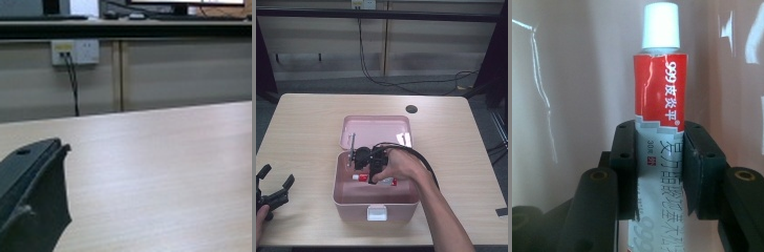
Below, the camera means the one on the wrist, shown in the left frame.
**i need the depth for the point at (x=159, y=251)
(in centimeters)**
About 25.3 cm

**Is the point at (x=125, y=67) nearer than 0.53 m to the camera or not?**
Nope

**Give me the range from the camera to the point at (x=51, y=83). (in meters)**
About 1.080 m

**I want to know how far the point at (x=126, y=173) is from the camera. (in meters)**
About 0.376 m

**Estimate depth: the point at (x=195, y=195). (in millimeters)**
About 327 mm

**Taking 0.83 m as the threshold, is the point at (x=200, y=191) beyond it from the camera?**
Nope

